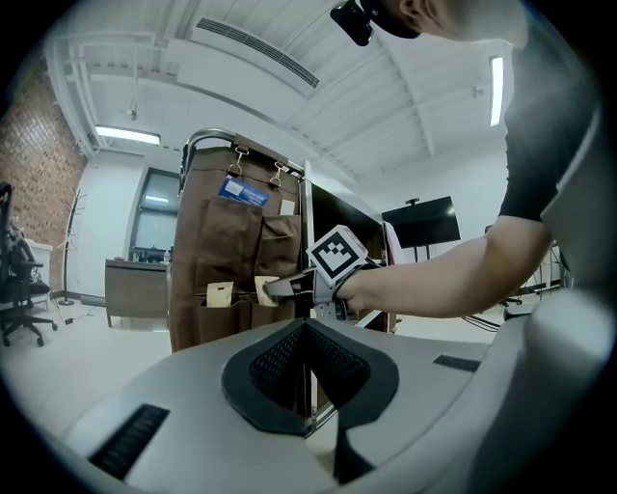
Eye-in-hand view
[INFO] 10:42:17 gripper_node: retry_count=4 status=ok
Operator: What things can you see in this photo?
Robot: There is a brown hanging organiser with pockets, a person's arm with a black-and-white marker cube at the wrist, a screen on a stand, an office chair and a desk.
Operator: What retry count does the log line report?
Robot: The log line reports a retry count of 4.
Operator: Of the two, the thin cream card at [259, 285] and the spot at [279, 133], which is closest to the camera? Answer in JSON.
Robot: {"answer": "thin cream card at [259, 285]"}
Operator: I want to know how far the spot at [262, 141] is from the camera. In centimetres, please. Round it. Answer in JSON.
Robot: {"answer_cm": 202}
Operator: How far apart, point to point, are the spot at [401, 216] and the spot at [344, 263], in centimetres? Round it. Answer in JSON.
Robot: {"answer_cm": 274}
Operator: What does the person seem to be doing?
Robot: Handling a pale item at an organiser pocket
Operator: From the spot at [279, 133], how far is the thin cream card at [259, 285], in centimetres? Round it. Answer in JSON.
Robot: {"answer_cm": 251}
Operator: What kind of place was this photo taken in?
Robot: It is a bright indoor room with white walls, a brick wall on the left and strip lights on the ceiling.
